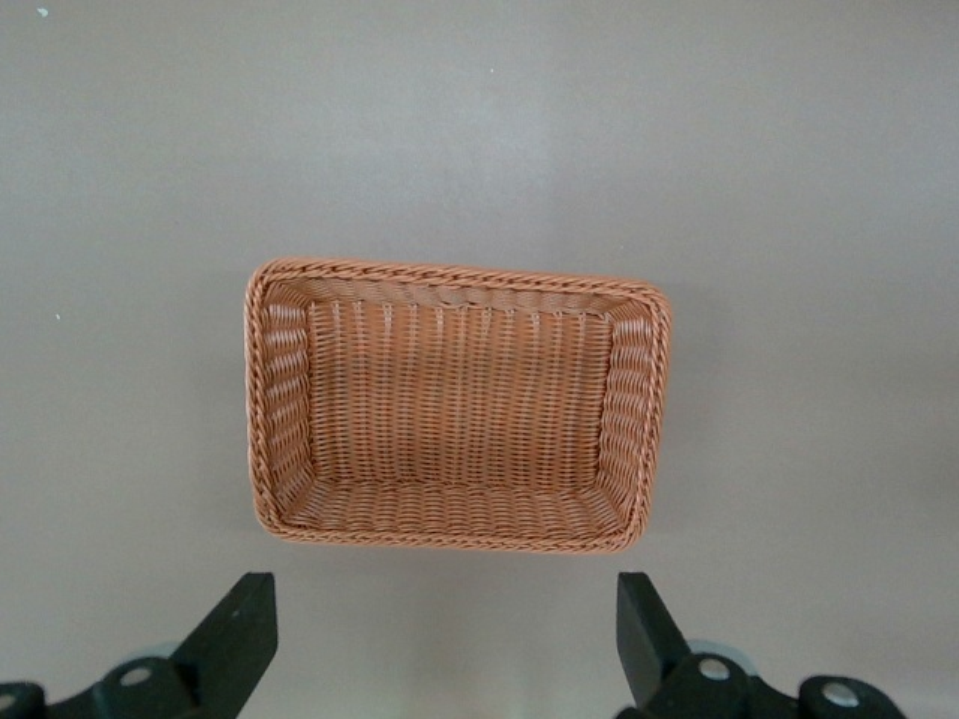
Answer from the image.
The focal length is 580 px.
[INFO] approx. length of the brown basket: 34 cm.
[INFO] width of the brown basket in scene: 24 cm.
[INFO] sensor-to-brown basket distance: 46 cm.
